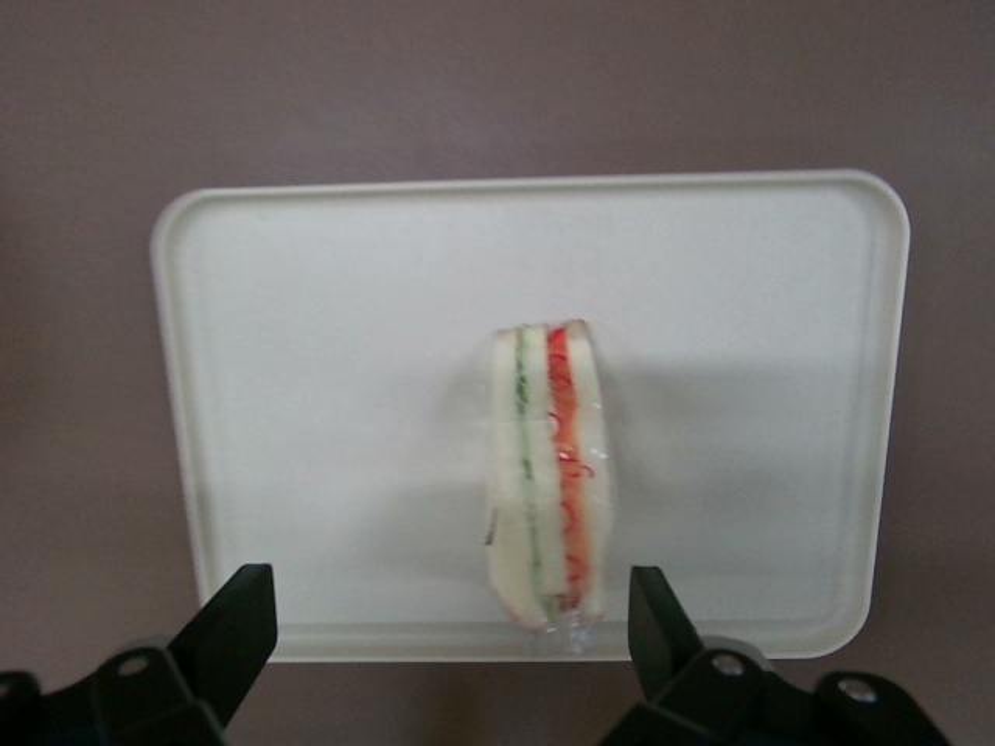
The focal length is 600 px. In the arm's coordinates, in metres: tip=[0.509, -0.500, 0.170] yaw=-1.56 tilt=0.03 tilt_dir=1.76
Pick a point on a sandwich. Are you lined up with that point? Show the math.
Sandwich: pixel (544, 482)
Going straight down, the gripper lands at: (487, 425)
Error right in the image ≈ 0.027 m
Error up in the image ≈ -0.004 m
Image right, in the arm's axes = (cos(yaw), sin(yaw)) = (cos(-1.56), sin(-1.56)) = (0.011, -1.000)
Image up, in the arm's axes = (-sin(yaw), cos(yaw)) = (1.000, 0.011)
Move = error right × image right + error up × image up = 0.027 × (0.011, -1.000) + (-0.004) × (1.000, 0.011) = (-0.004, -0.027) m
Goal = tip + move = (0.509, -0.500) + (-0.004, -0.027) = (0.505, -0.527) m
Distance to move = √((-0.004)² + (-0.027)²) = 0.027 m
Lined up (within 0.02 m)? 0.027 ≥ 0.02, so no
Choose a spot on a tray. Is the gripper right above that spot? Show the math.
Tray: pixel (311, 389)
Going straight down, the gripper lands at: (487, 425)
Error right in the image ≈ -0.095 m
Error up in the image ≈ 0.021 m
Image right, in the arm's axes = (cos(yaw), sin(yaw)) = (cos(-1.56), sin(-1.56)) = (0.011, -1.000)
Image up, in the arm's axes = (-sin(yaw), cos(yaw)) = (1.000, 0.011)
Move = error right × image right + error up × image up = -0.095 × (0.011, -1.000) + 0.021 × (1.000, 0.011) = (0.020, 0.095) m
Goal = tip + move = (0.509, -0.500) + (0.020, 0.095) = (0.529, -0.405) m
Distance to move = √(0.020² + 0.095²) = 0.097 m
Lined up (within 0.02 m)? 0.097 ≥ 0.02, so no
